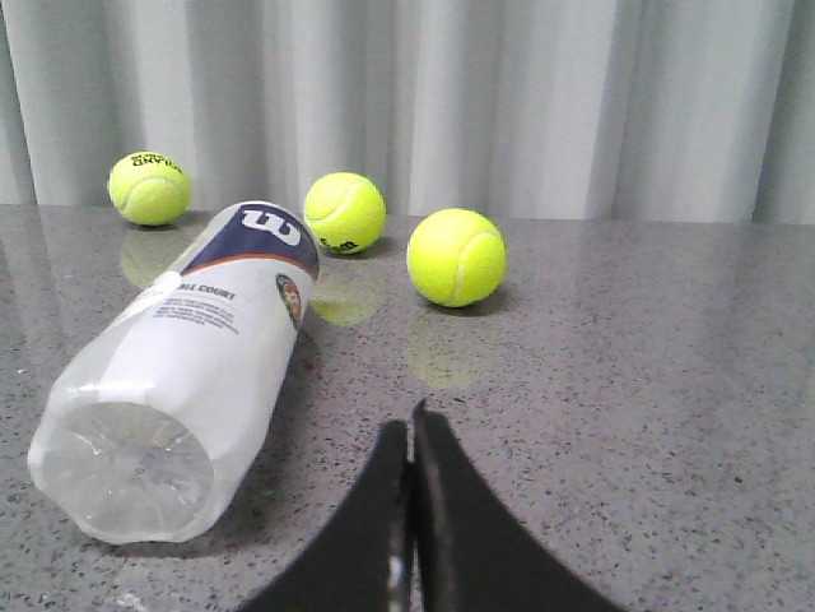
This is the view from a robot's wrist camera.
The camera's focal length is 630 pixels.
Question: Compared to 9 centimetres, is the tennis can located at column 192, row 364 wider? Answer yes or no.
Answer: No

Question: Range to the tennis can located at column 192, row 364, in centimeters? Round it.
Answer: ~21 centimetres

